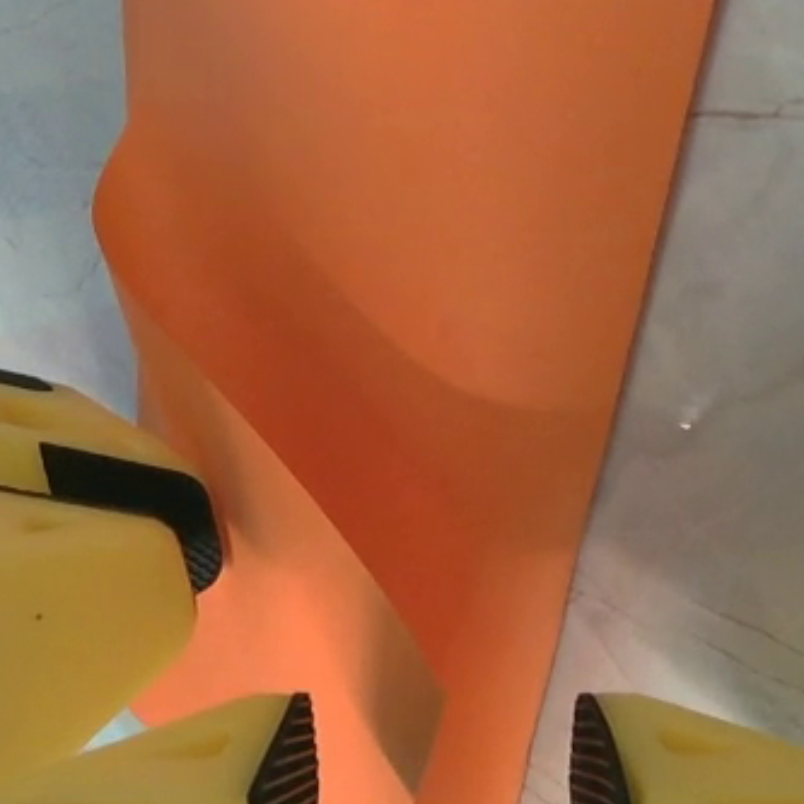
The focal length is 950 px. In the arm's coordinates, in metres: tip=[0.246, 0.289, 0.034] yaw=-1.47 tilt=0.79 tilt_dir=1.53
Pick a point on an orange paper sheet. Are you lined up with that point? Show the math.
Orange paper sheet: pixel (416, 22)
Going straight down, the gripper lands at: (591, 632)
Offset right in the picture ≈ -0.025 m
Offset up in the picture ≈ 0.066 m
Picture right, in the arm's axes = (cos(yaw), sin(yaw)) = (cos(-1.47), sin(-1.47)) = (0.101, -0.995)
Picture up, in the arm's axes = (-sin(yaw), cos(yaw)) = (0.995, 0.101)
Move = offset right * picture right + offset up * picture up = -0.025 * (0.101, -0.995) + 0.066 * (0.995, 0.101) = (0.063, 0.032) m
Goal = tip + move = (0.246, 0.289) + (0.063, 0.032) = (0.309, 0.321) m
Distance to move = sqrt(0.063^2 + 0.032^2) = 0.071 m
Lined up (within 0.02 m)? 0.071 >= 0.02, so no
